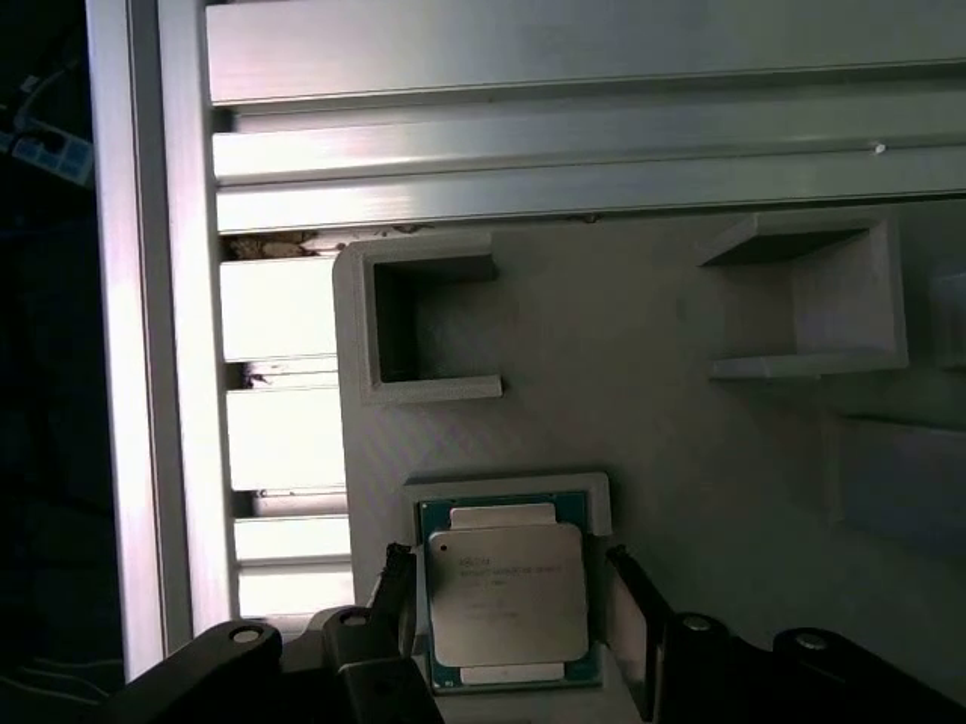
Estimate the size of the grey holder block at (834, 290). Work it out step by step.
Physical size ~ 4.7 cm
Edge pixels: (721, 300), (902, 285)
Size in pixels = sqrt((902 - 721)**2 + (300 - 285)**2) = 182 px
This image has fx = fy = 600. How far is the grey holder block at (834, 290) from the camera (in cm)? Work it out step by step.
Depth = focal length * physical size / size in pixels = 600 * 4.7 / 182 = 15.5 cm
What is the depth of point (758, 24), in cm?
18.0
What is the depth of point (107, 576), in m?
1.018
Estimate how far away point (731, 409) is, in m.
0.175
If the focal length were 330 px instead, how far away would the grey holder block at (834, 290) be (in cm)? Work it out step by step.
Depth = focal length * physical size / size in pixels = 330 * 4.7 / 182 = 8.5 cm
